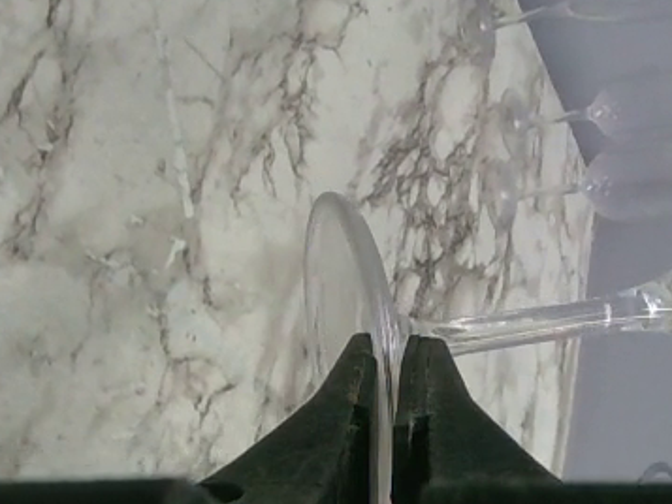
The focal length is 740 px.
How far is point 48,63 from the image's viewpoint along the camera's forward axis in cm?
31.8

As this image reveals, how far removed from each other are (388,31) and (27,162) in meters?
0.304

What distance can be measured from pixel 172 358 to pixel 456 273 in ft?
0.978

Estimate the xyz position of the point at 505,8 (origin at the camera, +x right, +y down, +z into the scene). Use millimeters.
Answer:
(168, -242, 721)

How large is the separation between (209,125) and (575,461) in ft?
1.933

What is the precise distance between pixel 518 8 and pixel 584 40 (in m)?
0.105

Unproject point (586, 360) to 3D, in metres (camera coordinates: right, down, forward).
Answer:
(0.296, 0.128, 0.849)

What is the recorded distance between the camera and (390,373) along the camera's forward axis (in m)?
0.121

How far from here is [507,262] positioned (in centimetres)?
68.4

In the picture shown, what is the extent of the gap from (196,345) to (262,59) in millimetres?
164

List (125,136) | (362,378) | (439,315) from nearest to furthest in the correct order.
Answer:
(362,378) < (125,136) < (439,315)

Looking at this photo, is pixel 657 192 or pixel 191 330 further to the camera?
pixel 657 192

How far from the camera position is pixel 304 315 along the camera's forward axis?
1.443 ft

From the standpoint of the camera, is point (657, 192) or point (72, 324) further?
point (657, 192)

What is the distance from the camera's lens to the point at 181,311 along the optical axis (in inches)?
14.38

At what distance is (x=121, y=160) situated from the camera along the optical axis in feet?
1.130

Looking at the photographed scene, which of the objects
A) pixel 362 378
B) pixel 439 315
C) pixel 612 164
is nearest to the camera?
pixel 362 378

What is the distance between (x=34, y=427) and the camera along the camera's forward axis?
303 millimetres

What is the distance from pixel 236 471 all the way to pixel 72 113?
0.898ft

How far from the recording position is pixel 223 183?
0.394m

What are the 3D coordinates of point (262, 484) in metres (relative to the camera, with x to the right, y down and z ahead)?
(-0.007, 0.024, 0.078)

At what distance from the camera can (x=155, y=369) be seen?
0.351 m

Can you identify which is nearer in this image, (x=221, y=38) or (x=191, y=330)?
(x=191, y=330)
